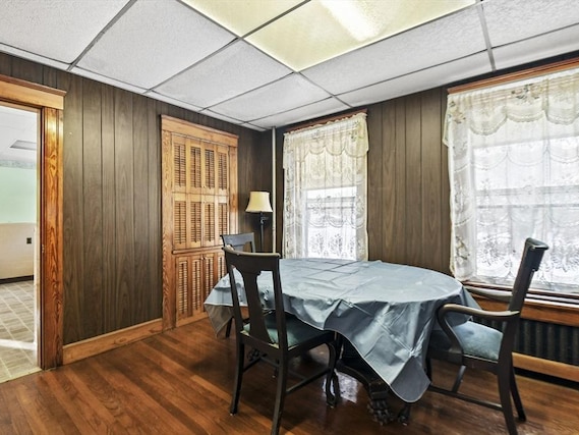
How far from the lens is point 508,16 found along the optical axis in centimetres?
193

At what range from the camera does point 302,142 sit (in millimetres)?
3869

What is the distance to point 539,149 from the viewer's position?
2.47 meters

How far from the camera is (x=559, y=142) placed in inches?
94.6

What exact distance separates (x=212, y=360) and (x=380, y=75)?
2.90 meters

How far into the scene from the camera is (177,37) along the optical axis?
201cm

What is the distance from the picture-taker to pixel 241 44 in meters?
2.13

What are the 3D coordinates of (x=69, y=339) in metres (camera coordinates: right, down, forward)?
(-1.89, 1.05, 2.46)

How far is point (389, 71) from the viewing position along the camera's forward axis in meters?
2.60

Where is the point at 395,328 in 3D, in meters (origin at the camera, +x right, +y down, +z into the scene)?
(0.55, 0.58, 1.58)

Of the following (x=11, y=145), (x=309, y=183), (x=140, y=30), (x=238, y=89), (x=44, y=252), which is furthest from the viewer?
(x=11, y=145)

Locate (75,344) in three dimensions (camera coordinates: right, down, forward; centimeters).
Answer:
(-185, 110, 248)

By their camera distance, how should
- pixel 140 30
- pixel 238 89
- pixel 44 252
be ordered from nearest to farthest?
pixel 140 30, pixel 44 252, pixel 238 89

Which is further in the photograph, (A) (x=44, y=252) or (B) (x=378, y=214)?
(B) (x=378, y=214)

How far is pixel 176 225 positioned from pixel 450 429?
2.92 m

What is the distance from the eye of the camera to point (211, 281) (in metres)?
3.68

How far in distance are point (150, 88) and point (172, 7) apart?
128cm

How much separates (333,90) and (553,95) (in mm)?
1748

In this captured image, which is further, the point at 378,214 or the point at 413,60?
the point at 378,214

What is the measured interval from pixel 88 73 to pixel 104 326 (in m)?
2.26

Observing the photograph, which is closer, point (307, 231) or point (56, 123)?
point (56, 123)

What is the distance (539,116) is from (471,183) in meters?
0.68

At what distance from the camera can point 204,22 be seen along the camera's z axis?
188cm
